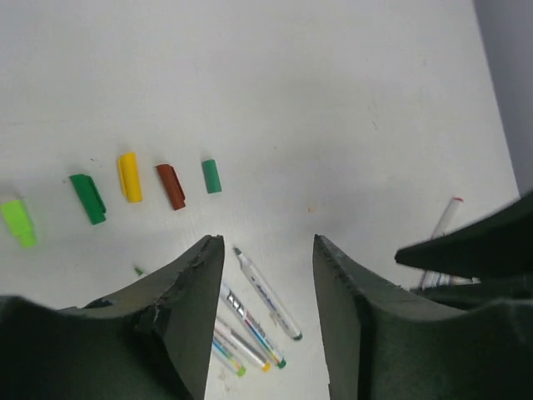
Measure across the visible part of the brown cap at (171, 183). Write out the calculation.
Real size ≈ 4.0 cm
Opposite edges: (163, 164), (181, 207)
Size in the image = √((181 − 163)² + (207 − 164)²) = 47 px
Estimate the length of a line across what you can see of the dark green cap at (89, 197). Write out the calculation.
Real size ≈ 4.1 cm
Opposite edges: (79, 174), (101, 222)
Size in the image = √((101 − 79)² + (222 − 174)²) = 53 px
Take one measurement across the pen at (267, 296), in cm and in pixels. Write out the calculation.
Real size ≈ 11.7 cm
Opposite edges: (233, 247), (298, 340)
Size in the image = √((298 − 233)² + (340 − 247)²) = 113 px
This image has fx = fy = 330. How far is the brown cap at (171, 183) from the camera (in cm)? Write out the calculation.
Depth = focal length × real size ÷ size in the image = 330 × 4.0 ÷ 47 = 28.1 cm
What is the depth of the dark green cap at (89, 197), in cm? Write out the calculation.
Depth = focal length × real size ÷ size in the image = 330 × 4.1 ÷ 53 = 25.5 cm
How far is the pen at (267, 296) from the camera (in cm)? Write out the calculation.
Depth = focal length × real size ÷ size in the image = 330 × 11.7 ÷ 113 = 34.2 cm
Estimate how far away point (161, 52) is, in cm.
30.5
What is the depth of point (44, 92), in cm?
25.8
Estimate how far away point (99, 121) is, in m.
0.273
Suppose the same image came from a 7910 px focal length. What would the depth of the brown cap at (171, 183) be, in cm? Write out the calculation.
Depth = focal length × real size ÷ size in the image = 7910 × 4.0 ÷ 47 = 673.2 cm
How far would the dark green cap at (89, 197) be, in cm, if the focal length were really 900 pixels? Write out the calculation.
Depth = focal length × real size ÷ size in the image = 900 × 4.1 ÷ 53 = 69.6 cm
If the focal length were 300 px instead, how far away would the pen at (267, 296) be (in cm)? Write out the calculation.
Depth = focal length × real size ÷ size in the image = 300 × 11.7 ÷ 113 = 31.1 cm
